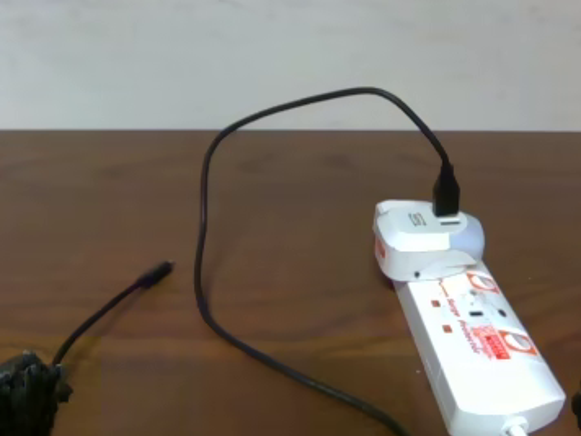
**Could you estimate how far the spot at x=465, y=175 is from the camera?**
~52.0 centimeters

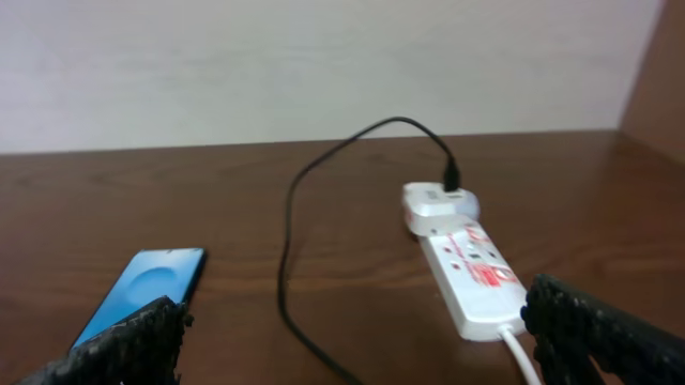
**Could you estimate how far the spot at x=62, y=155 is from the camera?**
~56.0 centimeters

